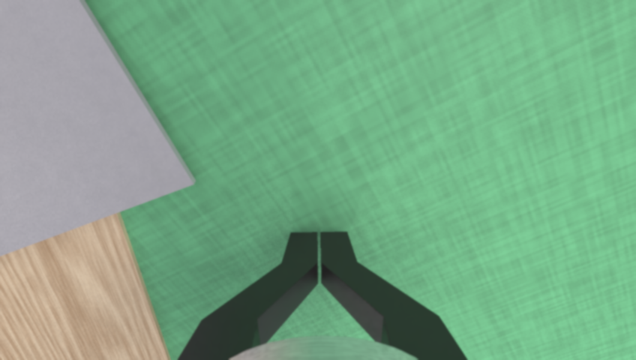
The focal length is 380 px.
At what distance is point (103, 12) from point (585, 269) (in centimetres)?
19.0

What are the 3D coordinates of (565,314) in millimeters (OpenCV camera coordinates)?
(106, 58, 162)

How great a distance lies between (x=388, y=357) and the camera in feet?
0.22

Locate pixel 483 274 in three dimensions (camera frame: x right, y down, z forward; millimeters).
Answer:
(66, 38, 151)

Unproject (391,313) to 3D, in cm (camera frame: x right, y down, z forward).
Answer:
(1.9, 3.5, 10.0)

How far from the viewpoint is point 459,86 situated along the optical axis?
0.12m

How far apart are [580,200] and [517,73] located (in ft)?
0.18

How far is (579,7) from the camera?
0.346ft

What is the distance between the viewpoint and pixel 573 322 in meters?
0.17

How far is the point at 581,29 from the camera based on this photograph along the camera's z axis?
0.11m

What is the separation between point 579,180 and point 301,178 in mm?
96

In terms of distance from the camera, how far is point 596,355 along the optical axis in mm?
175

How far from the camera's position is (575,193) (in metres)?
0.13

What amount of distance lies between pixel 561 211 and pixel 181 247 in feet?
0.46

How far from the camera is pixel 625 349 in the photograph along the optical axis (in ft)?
0.57

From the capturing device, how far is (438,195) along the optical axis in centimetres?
13.3
